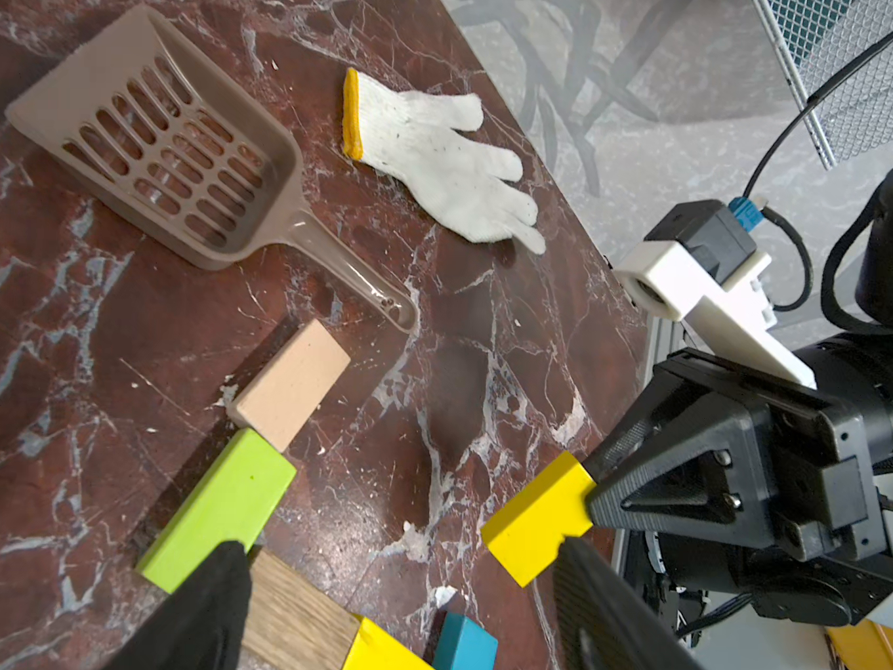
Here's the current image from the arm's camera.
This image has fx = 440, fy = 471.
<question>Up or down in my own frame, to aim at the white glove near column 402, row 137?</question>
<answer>Up.</answer>
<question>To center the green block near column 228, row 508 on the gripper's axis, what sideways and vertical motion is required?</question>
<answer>Left: 70 millimetres and down: 59 millimetres.</answer>
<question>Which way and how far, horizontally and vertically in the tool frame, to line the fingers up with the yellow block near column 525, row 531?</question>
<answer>Right: 60 millimetres and down: 99 millimetres.</answer>
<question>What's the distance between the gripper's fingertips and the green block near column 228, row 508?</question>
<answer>111 millimetres.</answer>
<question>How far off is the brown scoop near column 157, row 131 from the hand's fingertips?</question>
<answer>215 millimetres.</answer>
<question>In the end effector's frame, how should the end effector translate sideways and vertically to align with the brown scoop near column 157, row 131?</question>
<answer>Left: 119 millimetres and up: 65 millimetres.</answer>
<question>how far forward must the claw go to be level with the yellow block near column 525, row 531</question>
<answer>85 millimetres.</answer>
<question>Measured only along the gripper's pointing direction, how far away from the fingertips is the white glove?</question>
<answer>284 millimetres.</answer>
